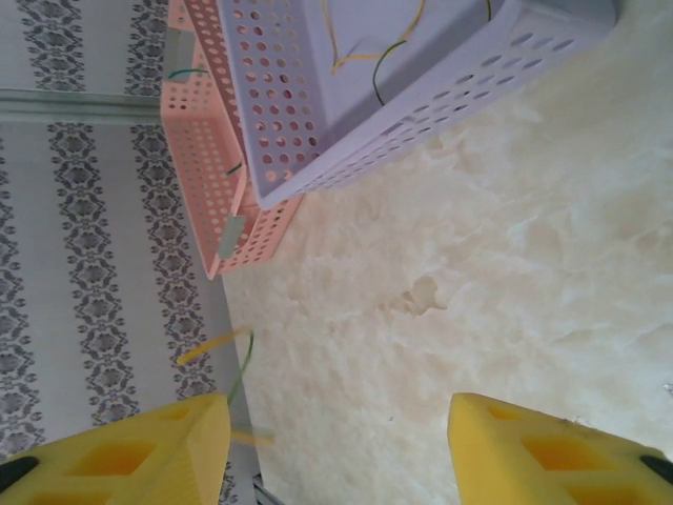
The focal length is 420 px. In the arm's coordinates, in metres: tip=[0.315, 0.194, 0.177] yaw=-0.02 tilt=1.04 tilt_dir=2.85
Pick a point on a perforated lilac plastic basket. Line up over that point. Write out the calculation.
Perforated lilac plastic basket: at (319, 130)
Going straight down, the gripper lands at: (663, 294)
Offset right in the image: about -0.268 m
Offset up in the image: about 0.086 m
Image right, in the arm's axes = (cos(yaw), sin(yaw)) = (cos(-0.02), sin(-0.02)) = (1.000, -0.020)
Image up, in the arm's axes = (-sin(yaw), cos(yaw)) = (0.020, 1.000)
Move = offset right * image right + offset up * image up = -0.268 * (1.000, -0.020) + 0.086 * (0.020, 1.000) = (-0.266, 0.091) m
Goal = tip + move = (0.315, 0.194) + (-0.266, 0.091) = (0.049, 0.285) m
Length of the move = sqrt((-0.266)^2 + 0.091^2) = 0.281 m
Already lined up (within 0.02 m)? 0.281 >= 0.02, so no
